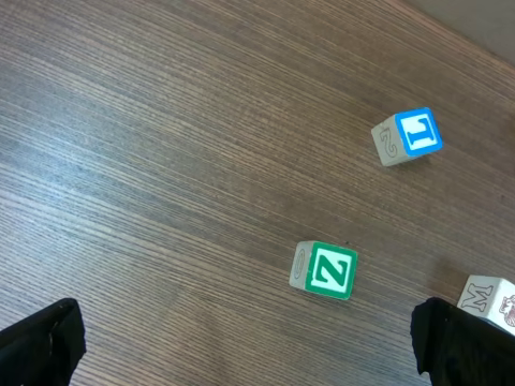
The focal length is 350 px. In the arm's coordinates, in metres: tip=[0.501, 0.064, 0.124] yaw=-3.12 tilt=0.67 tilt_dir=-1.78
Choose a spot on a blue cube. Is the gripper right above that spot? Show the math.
Blue cube: pixel (411, 136)
Spot straight below the gripper: (214, 285)
Offset right in the image ≈ 0.128 m
Offset up in the image ≈ 0.099 m
Image right, in the arm's axes = (cos(yaw), sin(yaw)) = (cos(-3.12), sin(-3.12)) = (-1.000, -0.022)
Image up, in the arm's axes = (-sin(yaw), cos(yaw)) = (0.022, -1.000)
Move = offset right · image right + offset up · image up = 0.128 · (-1.000, -0.022) + 0.099 · (0.022, -1.000) = (-0.126, -0.102) m
Goal = tip + move = (0.501, 0.064) + (-0.126, -0.102) = (0.375, -0.038) m
Length of the move = √((-0.126)² + (-0.102)²) = 0.162 m
Lined up (within 0.02 m)? 0.162 ≥ 0.02, so no
